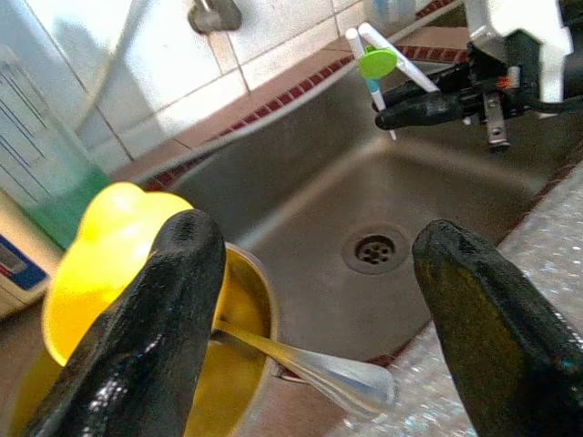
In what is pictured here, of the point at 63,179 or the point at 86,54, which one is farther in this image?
the point at 86,54

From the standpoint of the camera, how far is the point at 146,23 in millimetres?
428

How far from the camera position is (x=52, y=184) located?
26.1cm

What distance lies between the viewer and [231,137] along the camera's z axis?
45.2 cm

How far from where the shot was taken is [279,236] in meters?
0.53

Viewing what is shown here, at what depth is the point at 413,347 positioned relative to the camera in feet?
0.60

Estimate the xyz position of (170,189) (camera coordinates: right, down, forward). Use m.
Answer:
(-0.140, -0.034, 0.424)

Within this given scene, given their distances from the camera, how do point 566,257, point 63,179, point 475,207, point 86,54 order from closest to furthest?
point 566,257, point 63,179, point 86,54, point 475,207

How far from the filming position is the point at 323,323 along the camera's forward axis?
0.42 metres

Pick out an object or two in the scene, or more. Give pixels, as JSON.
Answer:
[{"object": "spoon", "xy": [311, 370]}]

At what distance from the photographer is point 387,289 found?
1.422 feet

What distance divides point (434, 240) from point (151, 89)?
455mm

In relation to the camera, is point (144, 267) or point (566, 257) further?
point (566, 257)

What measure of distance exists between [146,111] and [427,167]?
400 millimetres

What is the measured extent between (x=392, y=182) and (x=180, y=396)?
0.52m

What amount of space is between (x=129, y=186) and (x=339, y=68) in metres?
0.38

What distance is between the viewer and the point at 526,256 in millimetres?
199

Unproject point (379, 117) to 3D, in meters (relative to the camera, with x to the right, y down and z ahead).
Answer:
(0.067, -0.079, 0.288)
